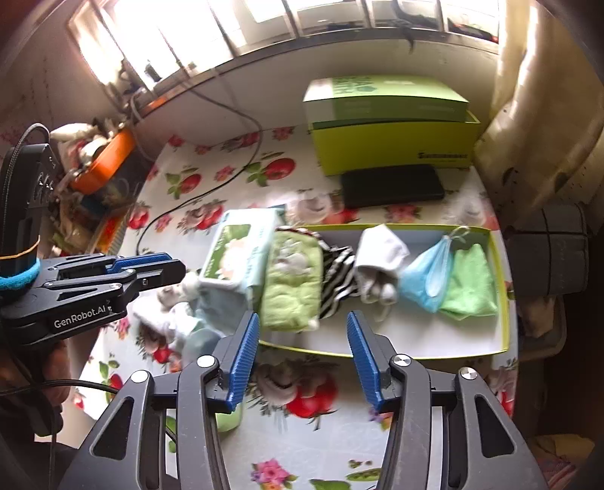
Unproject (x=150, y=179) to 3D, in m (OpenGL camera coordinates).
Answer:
(-0.396, 0.202, -0.494)

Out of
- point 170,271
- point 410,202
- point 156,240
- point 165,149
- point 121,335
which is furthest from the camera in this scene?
point 165,149

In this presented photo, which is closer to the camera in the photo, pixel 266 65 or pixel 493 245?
pixel 493 245

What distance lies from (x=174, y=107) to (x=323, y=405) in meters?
0.707

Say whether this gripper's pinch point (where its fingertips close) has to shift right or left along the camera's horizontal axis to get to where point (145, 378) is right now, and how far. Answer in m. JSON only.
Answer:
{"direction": "left", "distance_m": 0.057}

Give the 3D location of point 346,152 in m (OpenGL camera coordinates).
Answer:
(0.071, 0.164, -0.338)

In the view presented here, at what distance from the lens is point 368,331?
0.318 feet

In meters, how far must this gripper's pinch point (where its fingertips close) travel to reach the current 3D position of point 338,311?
0.144

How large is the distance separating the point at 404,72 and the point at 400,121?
16.8cm

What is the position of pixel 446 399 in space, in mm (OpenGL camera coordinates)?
(54, -53, -61)

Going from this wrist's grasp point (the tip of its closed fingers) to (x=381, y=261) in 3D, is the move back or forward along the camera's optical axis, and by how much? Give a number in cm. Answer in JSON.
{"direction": "forward", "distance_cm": 9.2}

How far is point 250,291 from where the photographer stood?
0.249 m

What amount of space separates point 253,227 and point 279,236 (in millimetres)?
50

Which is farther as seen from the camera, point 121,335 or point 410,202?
point 121,335

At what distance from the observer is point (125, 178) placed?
552mm

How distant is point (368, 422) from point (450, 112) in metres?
0.417

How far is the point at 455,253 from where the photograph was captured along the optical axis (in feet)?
0.793

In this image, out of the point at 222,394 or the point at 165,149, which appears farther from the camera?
the point at 165,149

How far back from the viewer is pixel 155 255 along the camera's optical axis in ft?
0.564

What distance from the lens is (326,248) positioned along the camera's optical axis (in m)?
0.283

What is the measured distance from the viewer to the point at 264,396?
241mm

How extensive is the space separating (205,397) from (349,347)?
206 mm

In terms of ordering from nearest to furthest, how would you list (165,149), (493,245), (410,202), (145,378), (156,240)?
(145,378) → (493,245) → (410,202) → (156,240) → (165,149)

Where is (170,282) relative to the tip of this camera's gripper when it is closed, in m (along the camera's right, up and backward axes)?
(-0.101, 0.017, -0.027)

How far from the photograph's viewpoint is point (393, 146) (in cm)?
31.3

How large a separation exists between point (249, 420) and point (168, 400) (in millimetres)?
225

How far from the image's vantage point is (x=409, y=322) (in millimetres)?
233
